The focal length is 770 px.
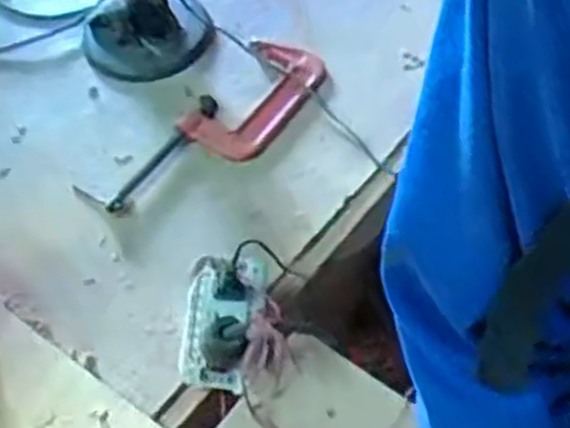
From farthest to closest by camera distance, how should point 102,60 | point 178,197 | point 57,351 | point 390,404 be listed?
point 102,60 > point 178,197 > point 57,351 > point 390,404

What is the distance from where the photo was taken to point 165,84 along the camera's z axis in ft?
2.73

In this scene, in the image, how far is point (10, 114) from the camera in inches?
32.26

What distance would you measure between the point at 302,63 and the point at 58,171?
0.28m

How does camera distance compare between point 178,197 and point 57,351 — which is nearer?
point 57,351

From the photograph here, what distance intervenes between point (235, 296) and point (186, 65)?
1.026 ft

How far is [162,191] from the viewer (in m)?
0.76

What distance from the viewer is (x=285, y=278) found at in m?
0.70

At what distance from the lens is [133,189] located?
77.6cm

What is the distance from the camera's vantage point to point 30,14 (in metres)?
0.90

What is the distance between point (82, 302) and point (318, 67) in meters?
0.35

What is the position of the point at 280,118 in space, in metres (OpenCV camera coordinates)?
(-0.005, -0.100, 0.808)

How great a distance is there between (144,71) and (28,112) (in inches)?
5.11

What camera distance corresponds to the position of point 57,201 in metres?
0.76

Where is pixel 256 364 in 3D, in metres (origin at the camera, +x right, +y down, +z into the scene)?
(-0.023, 0.120, 0.614)

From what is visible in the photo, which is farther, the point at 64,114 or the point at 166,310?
the point at 64,114

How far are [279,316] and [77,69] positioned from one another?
1.301 feet

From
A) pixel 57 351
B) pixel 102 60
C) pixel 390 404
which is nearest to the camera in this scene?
pixel 390 404

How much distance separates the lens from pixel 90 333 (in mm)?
685

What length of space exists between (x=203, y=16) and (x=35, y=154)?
0.756ft

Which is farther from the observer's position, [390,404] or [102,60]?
[102,60]

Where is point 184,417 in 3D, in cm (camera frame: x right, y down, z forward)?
(-8.3, 16.8, 63.8)

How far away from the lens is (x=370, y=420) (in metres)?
0.60
